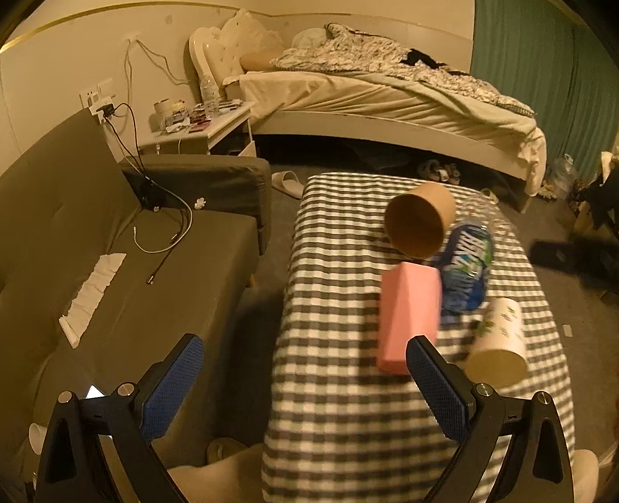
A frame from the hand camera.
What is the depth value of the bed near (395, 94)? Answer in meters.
Approximately 1.028m.
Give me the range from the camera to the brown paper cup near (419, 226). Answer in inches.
12.8in.
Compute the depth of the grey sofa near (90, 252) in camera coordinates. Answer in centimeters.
Maybe 54.9cm.
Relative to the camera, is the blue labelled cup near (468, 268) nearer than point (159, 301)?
yes
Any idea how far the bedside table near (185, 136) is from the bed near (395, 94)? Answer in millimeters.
Straight line: 991mm.
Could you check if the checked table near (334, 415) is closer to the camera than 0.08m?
no
